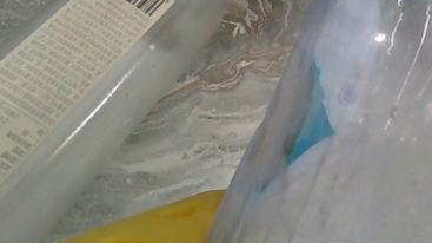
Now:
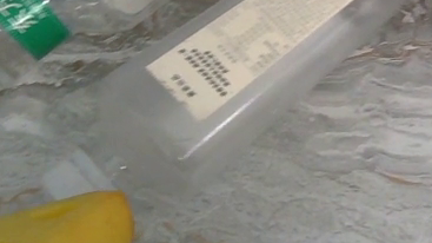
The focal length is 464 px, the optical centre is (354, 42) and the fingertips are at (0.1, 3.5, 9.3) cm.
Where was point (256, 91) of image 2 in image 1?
[2, 201]
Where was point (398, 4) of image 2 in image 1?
[215, 20]
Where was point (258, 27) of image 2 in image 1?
out of view
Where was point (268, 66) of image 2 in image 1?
[16, 165]
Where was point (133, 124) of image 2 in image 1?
out of view
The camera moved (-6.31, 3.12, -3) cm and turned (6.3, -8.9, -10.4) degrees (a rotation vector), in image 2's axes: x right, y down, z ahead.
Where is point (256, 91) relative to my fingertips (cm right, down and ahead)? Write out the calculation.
Match in image 1: (2, 201)
Lens distortion: small
Without the rotation = (2, 201) rotated by (-6.3, 8.9, 10.4) degrees = (70, 184)
Disparity in x = 70 - 256 = -186 px
Pixels from centre = 70 - 354 = -284 px
Depth = (focal length * move right - pixels from centre * move ahead) / disparity = (464 * (-6.31) - (-284) * (-3)) / (-186) = (-2927.84 - 852) / (-186) = -3779.84 / (-186) = 20.3 cm
Right of the camera = (x - centre x) * depth / focal length = (256 - 354) * 20.3 / 464 = -4.3 cm
Down from the camera = (y - centre y) * depth / focal length = (91 - 42) * 20.3 / 464 = 2.1 cm
From the fingertips = (right, down, depth) - fingertips = (-4.3, 2.1, 20.3) - (0.1, 3.5, 9.3) = (-4.4, -1.4, 11.0) cm
Between the fingers? no
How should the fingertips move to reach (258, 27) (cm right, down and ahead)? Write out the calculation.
Match in image 1: out of view, so can't triangulate
Depth by eye ~ 21.0 cm
Right of the camera = (x - centre x) * depth / focal length = (258 - 354) * 21.0 / 464 = -4.3 cm
Down from the camera = (y - centre y) * depth / focal length = (27 - 42) * 21.0 / 464 = -0.7 cm
From the fingertips = (right, down, depth) - fingertips = (-4.3, -0.7, 21.0) - (0.1, 3.5, 9.3) = (-4.4, -4.2, 11.7) cm
Between the fingers? no
